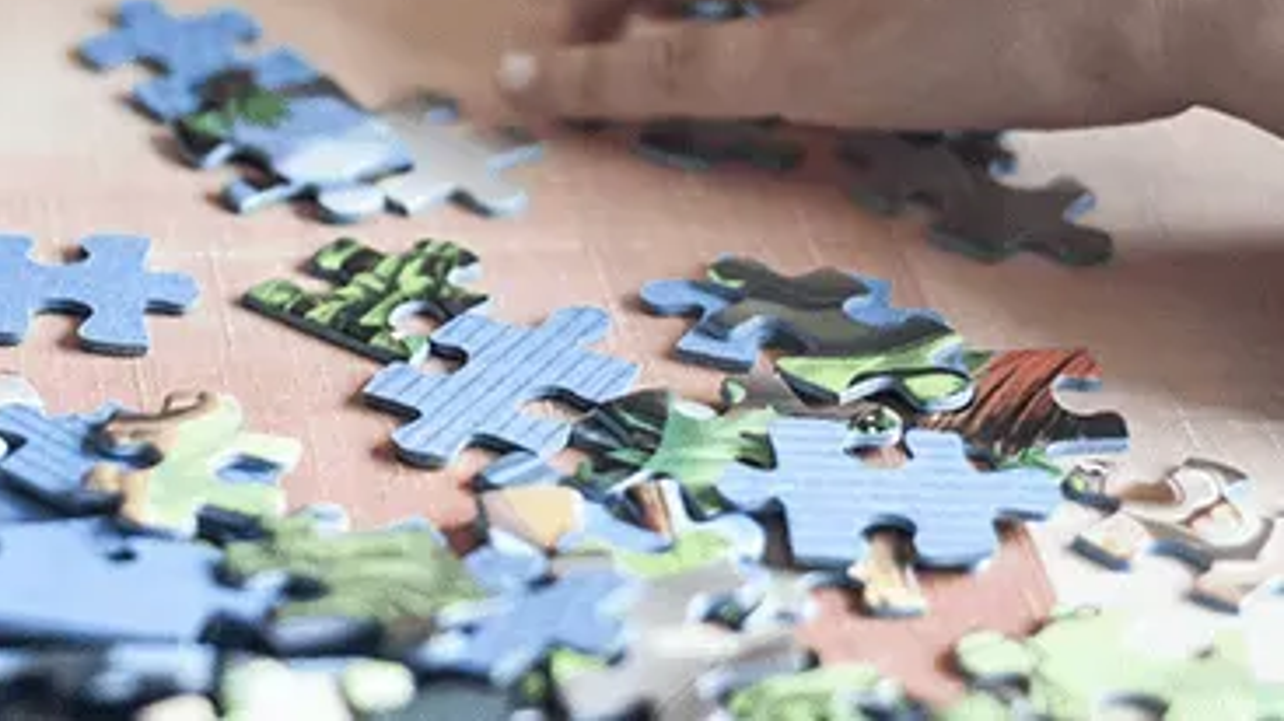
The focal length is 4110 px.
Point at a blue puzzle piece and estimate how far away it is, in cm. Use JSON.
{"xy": [96, 586], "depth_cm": 40.3}
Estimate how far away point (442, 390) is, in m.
0.447
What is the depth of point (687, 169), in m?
0.506
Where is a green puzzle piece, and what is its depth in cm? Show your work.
Location: (362, 575)
Edges: (229, 554), (484, 593)
Apparent size = √((484 - 229)² + (593 - 554)²) = 258 px
True size ≈ 2.6 cm
Depth = focal length × true size / apparent size = 4110 × 2.6 / 258 = 41.4 cm
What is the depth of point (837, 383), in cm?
45.1
